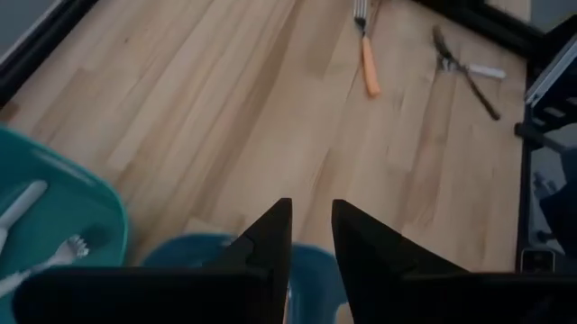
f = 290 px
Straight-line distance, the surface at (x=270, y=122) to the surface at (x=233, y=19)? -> It's about 0.184 metres.
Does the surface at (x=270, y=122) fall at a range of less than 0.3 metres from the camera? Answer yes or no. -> no
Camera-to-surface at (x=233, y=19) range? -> About 0.457 metres.
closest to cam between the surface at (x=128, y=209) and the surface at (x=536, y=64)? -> The surface at (x=128, y=209) is the nearer one.
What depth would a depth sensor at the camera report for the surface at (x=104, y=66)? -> Estimated at 0.385 metres.
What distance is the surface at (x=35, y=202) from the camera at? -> 0.316 metres or so.
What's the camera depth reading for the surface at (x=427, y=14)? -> The surface at (x=427, y=14) sits about 0.571 metres away.
